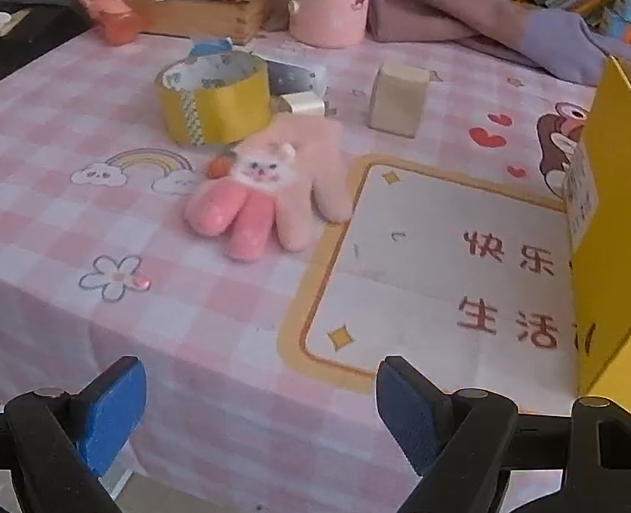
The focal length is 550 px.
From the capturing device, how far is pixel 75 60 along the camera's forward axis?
0.504 metres

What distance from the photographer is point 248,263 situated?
1.045 ft

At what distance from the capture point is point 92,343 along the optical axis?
282 millimetres

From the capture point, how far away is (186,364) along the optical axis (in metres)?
0.266

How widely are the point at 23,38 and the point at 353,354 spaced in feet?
1.704

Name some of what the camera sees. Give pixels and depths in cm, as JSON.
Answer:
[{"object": "yellow tape roll", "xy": [213, 99], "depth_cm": 36.6}, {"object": "beige block", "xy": [396, 99], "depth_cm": 42.6}, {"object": "pink glove", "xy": [269, 196], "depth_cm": 34.7}]

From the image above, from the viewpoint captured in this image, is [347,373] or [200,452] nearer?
[347,373]

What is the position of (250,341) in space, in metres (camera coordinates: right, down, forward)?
(-0.032, 0.043, 0.277)

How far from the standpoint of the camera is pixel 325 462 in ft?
0.899

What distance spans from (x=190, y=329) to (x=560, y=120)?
1.397ft

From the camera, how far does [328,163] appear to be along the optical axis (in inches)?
14.98

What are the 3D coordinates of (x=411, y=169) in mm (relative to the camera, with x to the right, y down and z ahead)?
(72, -64, 410)

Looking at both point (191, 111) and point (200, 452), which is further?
point (191, 111)

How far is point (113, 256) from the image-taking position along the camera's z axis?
1.018 feet

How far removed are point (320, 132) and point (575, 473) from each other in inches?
13.86

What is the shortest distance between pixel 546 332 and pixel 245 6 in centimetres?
43.1

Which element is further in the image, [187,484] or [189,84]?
[189,84]

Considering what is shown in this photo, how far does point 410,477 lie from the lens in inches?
10.17
